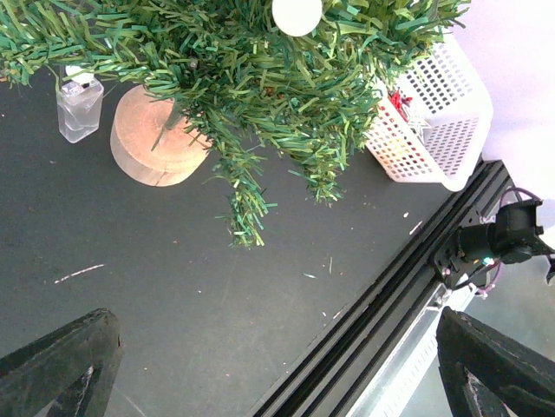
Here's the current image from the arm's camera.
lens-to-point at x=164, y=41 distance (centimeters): 19.3
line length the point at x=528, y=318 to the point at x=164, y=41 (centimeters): 83.9
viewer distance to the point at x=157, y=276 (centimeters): 34.3
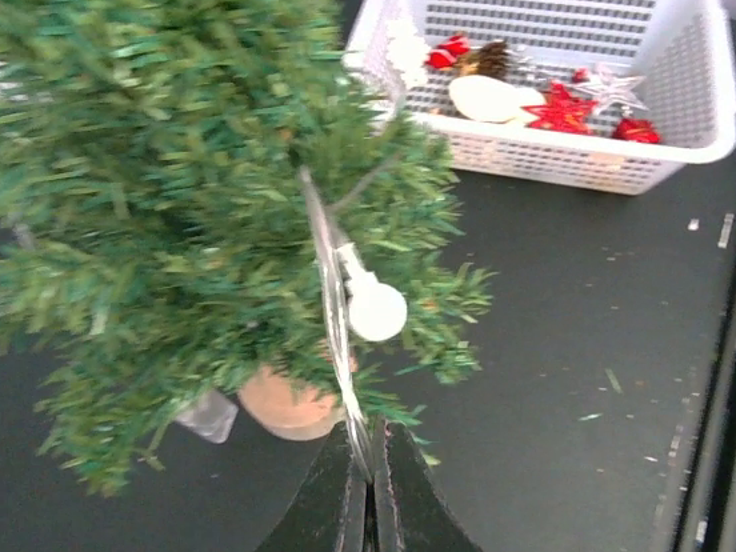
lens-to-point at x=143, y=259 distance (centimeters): 20.0
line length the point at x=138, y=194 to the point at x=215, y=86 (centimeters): 5.3
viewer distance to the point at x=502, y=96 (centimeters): 56.3
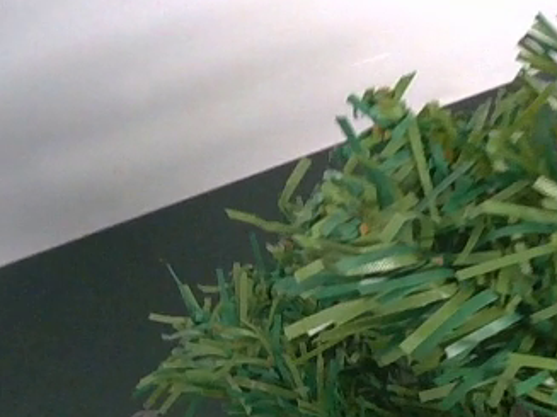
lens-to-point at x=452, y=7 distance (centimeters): 48.9
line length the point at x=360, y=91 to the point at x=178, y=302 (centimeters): 21.0
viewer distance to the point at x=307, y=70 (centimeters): 47.3
